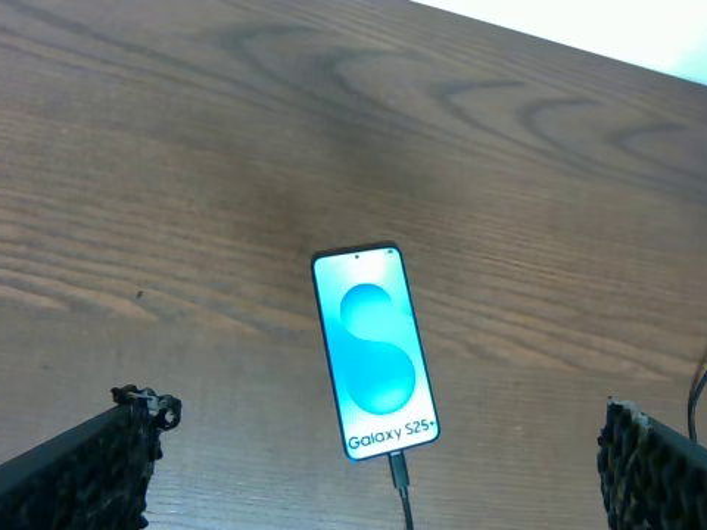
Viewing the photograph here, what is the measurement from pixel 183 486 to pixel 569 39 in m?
0.560

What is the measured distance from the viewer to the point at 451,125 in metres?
0.453

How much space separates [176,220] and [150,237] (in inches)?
0.89

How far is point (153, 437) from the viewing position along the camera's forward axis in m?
0.104

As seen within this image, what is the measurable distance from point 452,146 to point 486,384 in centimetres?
22.0

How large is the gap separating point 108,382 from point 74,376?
22 mm

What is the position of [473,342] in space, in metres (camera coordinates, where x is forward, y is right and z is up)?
(0.400, 0.102, -0.066)

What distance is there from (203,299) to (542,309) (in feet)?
0.945

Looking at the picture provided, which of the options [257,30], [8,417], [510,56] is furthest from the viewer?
[510,56]

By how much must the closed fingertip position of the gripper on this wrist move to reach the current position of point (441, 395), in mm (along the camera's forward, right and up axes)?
(288, 66, -72)

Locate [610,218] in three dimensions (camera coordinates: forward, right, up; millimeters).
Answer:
(460, 257, 47)

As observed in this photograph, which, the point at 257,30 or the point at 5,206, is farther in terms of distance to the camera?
the point at 257,30

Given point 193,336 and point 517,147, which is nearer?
point 193,336

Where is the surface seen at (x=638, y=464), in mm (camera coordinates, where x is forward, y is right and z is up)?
(85, 53, -37)

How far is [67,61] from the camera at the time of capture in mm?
402

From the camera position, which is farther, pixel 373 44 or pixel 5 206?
pixel 373 44

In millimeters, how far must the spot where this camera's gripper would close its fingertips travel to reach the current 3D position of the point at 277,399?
281

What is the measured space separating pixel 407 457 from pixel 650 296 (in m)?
0.285

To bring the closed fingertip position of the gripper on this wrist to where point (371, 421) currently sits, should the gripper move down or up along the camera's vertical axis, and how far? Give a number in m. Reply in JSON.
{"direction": "down", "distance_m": 0.084}

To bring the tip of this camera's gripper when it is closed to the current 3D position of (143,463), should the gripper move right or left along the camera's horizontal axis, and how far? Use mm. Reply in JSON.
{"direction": "left", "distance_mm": 47}

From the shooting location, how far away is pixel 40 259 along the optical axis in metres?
0.358

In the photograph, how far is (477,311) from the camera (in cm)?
40.8

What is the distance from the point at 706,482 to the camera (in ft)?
0.220

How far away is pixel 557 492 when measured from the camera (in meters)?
0.379

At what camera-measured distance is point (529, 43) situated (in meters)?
0.501

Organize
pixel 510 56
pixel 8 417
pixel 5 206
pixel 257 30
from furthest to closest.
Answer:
pixel 510 56
pixel 257 30
pixel 5 206
pixel 8 417

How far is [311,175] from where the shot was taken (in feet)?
1.356
